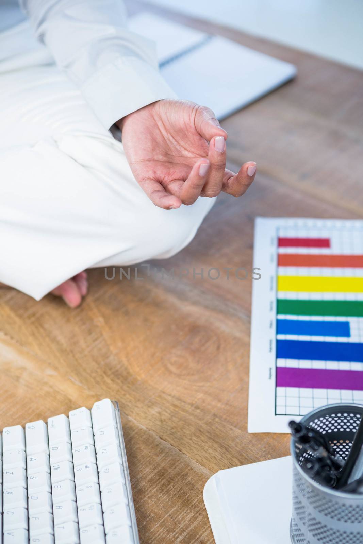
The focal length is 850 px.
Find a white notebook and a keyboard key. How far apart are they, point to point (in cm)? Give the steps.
White notebook: pixel (210, 66), depth ≈ 123.4 cm
Keyboard key: pixel (36, 437), depth ≈ 74.5 cm
Gap in the image plane ≈ 47.7 cm
Depth gap = 123.4 − 74.5 = 48.9 cm
Total distance = √(gap in the image plane² + depth gap²) = √(47.7² + 48.9²) = 68.3 cm
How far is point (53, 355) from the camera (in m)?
0.865
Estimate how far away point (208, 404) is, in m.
0.808
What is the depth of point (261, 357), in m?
0.842
